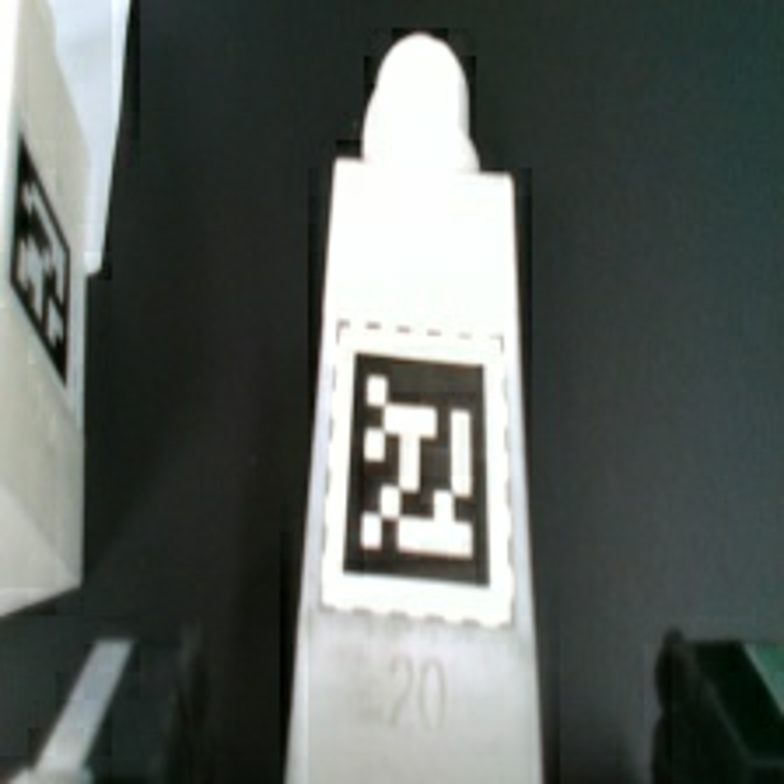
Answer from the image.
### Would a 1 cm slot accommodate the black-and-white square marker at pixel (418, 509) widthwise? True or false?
false

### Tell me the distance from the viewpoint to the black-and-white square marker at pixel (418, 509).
7.5 cm

